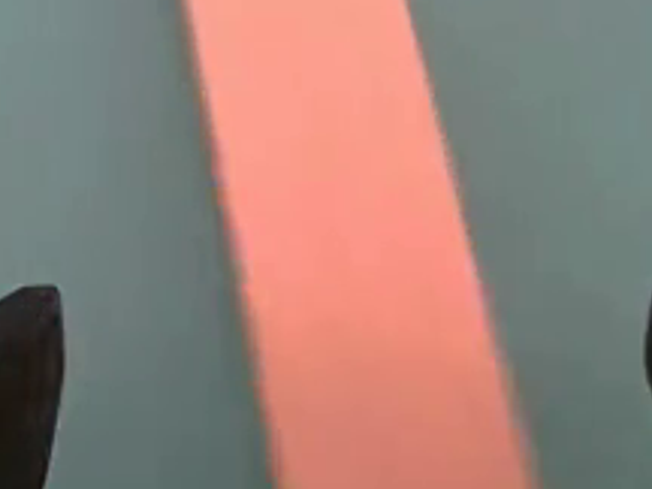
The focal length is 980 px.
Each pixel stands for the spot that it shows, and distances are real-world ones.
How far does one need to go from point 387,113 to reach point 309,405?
0.040 metres

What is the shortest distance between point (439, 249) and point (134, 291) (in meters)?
0.044

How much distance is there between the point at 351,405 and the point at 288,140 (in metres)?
0.035

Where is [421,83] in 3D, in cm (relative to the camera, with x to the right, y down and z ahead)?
(1.3, -2.2, 13.3)

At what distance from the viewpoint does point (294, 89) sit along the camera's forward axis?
131 mm

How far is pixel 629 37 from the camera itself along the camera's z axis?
0.501ft

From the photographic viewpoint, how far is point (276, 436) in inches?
4.76

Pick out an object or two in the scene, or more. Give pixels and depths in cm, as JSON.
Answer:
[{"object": "long salmon-pink bar", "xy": [345, 152], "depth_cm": 13.0}]

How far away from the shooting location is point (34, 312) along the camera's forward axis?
9.7 centimetres

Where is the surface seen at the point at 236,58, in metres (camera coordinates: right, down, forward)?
(-0.012, -0.025, 0.131)

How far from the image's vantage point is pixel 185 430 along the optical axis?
0.137 meters

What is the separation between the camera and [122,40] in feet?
0.488

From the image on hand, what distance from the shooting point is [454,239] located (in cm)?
12.9

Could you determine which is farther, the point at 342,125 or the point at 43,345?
the point at 342,125

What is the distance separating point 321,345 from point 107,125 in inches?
1.95

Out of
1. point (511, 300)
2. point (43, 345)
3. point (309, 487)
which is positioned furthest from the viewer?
point (511, 300)

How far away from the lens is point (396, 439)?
0.122m

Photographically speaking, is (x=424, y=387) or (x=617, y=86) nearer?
(x=424, y=387)
